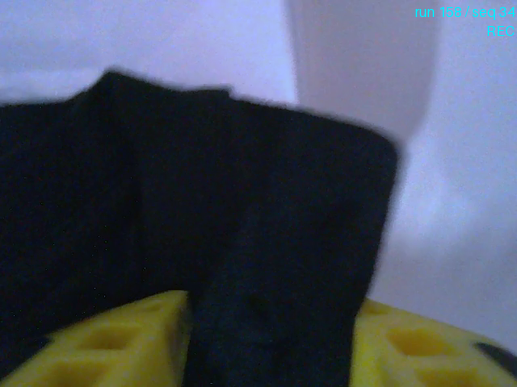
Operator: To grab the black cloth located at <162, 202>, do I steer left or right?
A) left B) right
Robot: A
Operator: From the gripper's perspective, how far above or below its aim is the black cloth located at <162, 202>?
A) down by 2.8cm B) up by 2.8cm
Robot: B
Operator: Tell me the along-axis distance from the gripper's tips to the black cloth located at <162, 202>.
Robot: 1.3cm
